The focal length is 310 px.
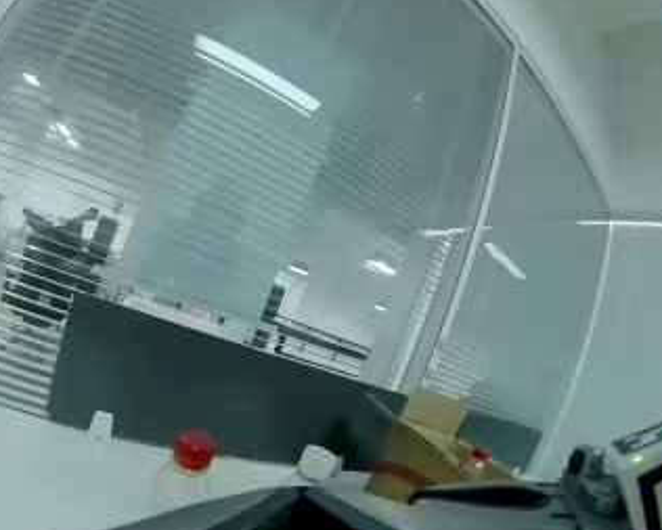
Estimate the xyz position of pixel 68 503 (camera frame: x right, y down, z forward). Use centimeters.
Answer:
(-33.7, 29.4, 24.8)

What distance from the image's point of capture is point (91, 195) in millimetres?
493

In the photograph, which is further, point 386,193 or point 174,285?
point 386,193

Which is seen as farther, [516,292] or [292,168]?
[516,292]

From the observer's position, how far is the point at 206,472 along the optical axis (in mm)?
193

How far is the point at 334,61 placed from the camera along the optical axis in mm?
731

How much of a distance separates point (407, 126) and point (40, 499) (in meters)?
1.07

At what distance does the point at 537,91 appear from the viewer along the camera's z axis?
1208 mm

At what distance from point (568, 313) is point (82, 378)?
1.87 meters

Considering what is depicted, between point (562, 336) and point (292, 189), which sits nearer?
point (292, 189)

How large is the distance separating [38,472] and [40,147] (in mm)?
551

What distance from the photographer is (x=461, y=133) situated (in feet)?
3.15

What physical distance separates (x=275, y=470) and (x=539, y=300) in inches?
47.68

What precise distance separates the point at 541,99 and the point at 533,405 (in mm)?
1356

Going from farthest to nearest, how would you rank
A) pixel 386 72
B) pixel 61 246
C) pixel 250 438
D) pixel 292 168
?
pixel 386 72 > pixel 292 168 > pixel 250 438 > pixel 61 246

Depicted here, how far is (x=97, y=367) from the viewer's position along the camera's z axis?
1.417 ft

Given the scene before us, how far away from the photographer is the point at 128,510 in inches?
11.63

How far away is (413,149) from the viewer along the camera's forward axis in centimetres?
85.8

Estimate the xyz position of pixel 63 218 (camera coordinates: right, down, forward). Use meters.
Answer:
(-0.476, -0.105, 0.466)

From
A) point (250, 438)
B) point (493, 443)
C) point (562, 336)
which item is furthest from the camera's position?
point (562, 336)

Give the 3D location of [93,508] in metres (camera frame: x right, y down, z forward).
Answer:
(-0.311, 0.307, 0.265)

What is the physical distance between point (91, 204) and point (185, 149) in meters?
0.21

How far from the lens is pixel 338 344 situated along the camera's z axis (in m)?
0.76
